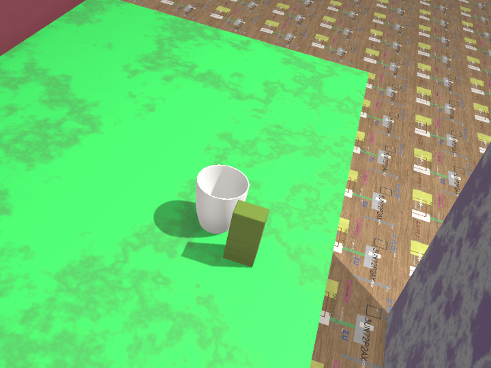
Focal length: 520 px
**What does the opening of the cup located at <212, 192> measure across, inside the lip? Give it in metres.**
~0.07 m

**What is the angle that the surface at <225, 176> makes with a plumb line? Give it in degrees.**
~3°

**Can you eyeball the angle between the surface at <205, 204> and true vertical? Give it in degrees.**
~3°

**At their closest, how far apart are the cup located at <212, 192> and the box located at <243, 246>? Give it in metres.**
~0.01 m

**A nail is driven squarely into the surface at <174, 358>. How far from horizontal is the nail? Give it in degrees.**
~90°

